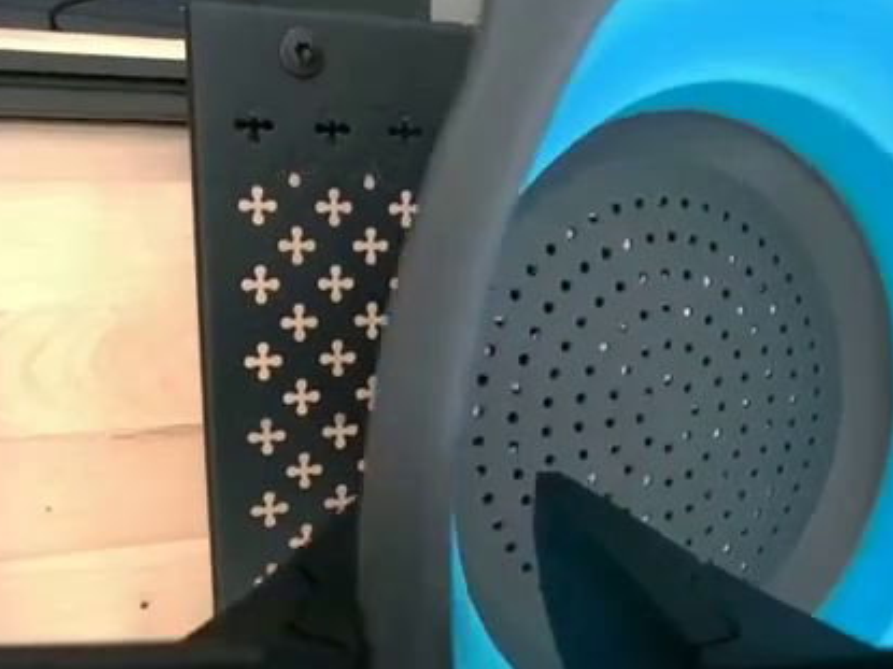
The depth at the bowl seen at (657, 368) is 16.7 centimeters.
To bring the tool in line with the bowl seen at (657, 368), nudge it right.
